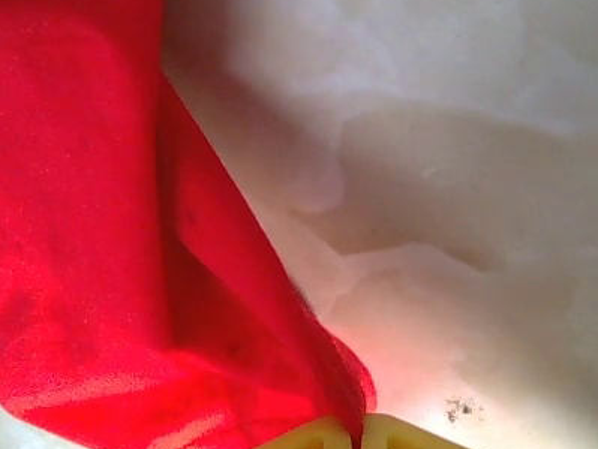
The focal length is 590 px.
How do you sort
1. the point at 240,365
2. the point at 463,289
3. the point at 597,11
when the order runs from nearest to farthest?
the point at 597,11 → the point at 463,289 → the point at 240,365

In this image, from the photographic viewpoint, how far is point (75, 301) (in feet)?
0.412

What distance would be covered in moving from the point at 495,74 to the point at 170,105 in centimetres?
5.5

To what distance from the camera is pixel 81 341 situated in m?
0.130

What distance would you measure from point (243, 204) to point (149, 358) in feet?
0.129

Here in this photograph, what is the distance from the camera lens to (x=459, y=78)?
0.081 m

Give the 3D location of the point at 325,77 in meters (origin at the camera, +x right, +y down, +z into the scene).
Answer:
(0.004, -0.023, 0.093)

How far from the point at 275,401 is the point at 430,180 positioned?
0.056 metres

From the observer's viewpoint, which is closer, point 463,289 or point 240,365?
point 463,289

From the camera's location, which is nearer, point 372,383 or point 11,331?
point 372,383

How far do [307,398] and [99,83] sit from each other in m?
0.067

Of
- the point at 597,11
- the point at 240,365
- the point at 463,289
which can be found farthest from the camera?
the point at 240,365

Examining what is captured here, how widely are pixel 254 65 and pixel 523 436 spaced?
79 millimetres

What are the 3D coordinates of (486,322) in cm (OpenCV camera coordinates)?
(3.1, 1.6, 9.4)

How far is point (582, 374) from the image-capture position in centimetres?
8.8

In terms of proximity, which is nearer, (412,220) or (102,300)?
(412,220)

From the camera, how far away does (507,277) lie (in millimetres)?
89

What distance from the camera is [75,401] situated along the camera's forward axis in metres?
0.136

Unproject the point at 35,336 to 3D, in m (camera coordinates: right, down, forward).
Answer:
(-0.058, 0.025, 0.134)

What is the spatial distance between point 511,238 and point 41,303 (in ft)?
0.326

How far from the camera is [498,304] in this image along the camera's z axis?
0.092 m

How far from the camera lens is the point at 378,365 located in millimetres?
111

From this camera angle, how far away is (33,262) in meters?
0.128
